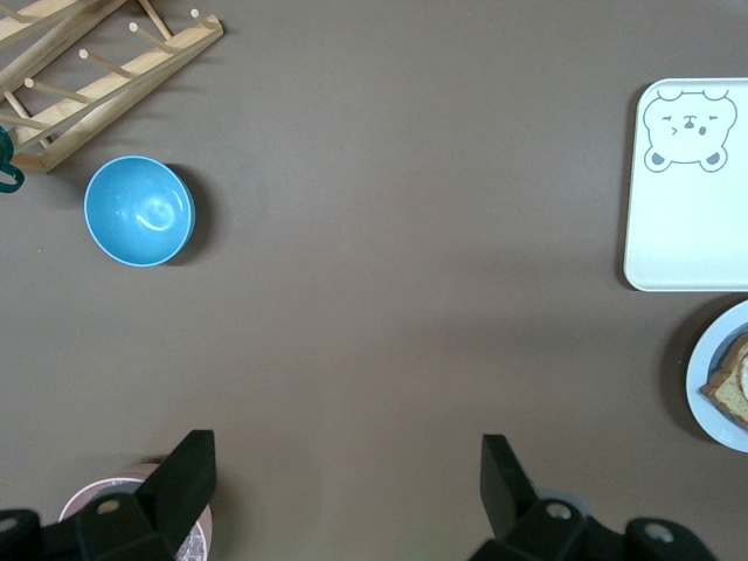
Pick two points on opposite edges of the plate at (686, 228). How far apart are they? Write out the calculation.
Physical size ~ 26.6 cm
Opposite edges: (686, 80), (686, 290)
Size in the image = 290 - 80 = 210 px
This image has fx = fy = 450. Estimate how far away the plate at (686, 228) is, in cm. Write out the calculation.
Depth = focal length * physical size / size in the image = 450 * 26.6 / 210 = 57.0 cm
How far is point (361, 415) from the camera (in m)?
0.639
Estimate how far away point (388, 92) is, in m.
0.573
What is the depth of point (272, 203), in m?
0.598
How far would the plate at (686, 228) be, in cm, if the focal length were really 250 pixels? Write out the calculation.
Depth = focal length * physical size / size in the image = 250 * 26.6 / 210 = 31.7 cm
